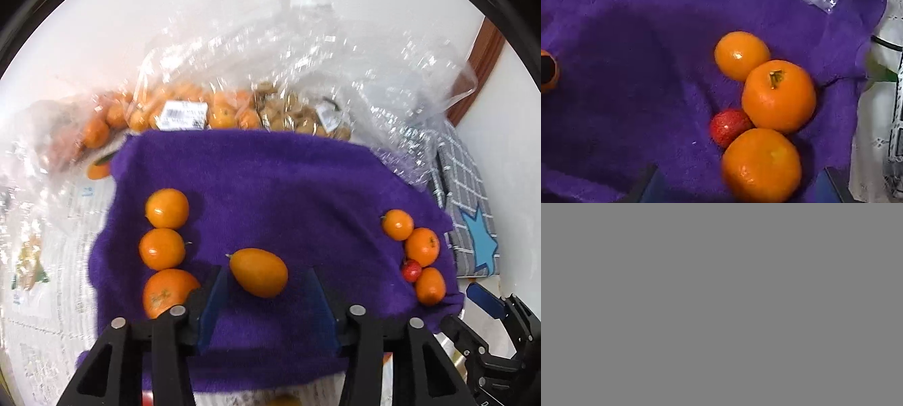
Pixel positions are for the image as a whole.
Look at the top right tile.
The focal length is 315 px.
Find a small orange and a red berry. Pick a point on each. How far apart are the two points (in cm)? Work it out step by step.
Small orange: pixel (742, 55), depth: about 19.1 cm
Red berry: pixel (730, 126), depth: about 17.0 cm
Gap across the image: about 4.2 cm
Depth gap = 19.1 - 17.0 = 2.1 cm
Distance = sqrt(gap across the image^2 + depth gap^2) = sqrt(4.2^2 + 2.1^2) = 4.7 cm
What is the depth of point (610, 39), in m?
0.24
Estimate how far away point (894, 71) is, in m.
0.22
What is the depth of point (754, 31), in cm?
23.6
